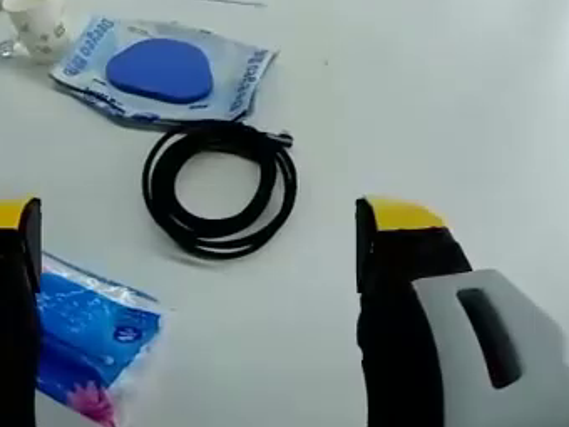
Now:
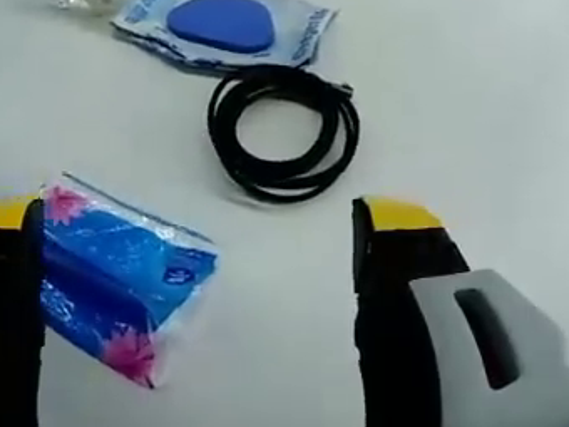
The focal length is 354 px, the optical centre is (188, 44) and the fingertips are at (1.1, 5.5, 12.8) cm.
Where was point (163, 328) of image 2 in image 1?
[115, 385]
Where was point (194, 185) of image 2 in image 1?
[138, 245]
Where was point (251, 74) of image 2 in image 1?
[190, 129]
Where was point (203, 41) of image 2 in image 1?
[141, 92]
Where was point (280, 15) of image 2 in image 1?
[218, 61]
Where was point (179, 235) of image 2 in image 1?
[126, 295]
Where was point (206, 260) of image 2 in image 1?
[151, 319]
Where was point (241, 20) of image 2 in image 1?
[179, 68]
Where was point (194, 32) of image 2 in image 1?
[133, 84]
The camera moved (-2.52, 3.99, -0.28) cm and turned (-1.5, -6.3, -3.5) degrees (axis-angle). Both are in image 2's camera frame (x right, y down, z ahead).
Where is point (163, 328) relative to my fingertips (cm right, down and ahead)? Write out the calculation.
Same point in image 1: (115, 385)
Lens distortion: too large to triangulate
Depth by eye ~ 16.0 cm
Right of the camera ~ -1.5 cm
Down from the camera ~ 16.9 cm
Offset = (right, down, depth) - fingertips = (-1.5, 16.9, 16.0) - (1.1, 5.5, 12.8) = (-2.6, 11.4, 3.2) cm
Between the fingers? no
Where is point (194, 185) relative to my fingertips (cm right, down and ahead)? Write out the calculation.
Same point in image 1: (138, 245)
Lens distortion: too large to triangulate
Depth by eye ~ 23.9 cm
Right of the camera ~ 0.5 cm
Down from the camera ~ 10.0 cm
Offset = (right, down, depth) - fingertips = (0.5, 10.0, 23.9) - (1.1, 5.5, 12.8) = (-0.6, 4.5, 11.1) cm
Between the fingers? no
